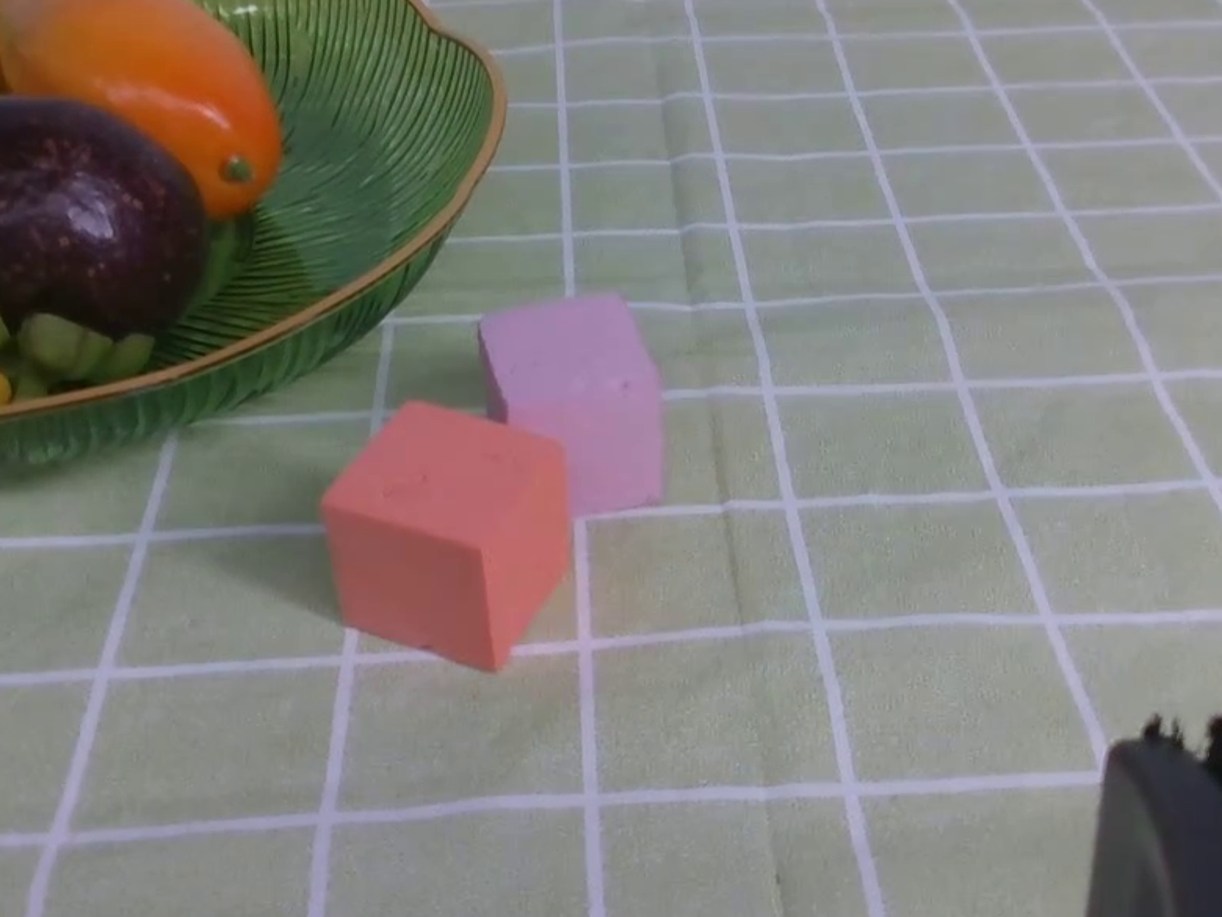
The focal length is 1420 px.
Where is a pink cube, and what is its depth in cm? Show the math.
Location: (575, 378)
Endpoints: (559, 300), (592, 512)
Size in pixels = sqrt((592 - 559)^2 + (512 - 300)^2) = 215 px
Physical size: about 4.7 cm
Depth = focal length * physical size / size in pixels = 1420 * 4.7 / 215 = 31.0 cm
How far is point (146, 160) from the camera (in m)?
0.33
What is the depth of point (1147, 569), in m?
0.30
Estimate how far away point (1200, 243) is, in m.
0.39
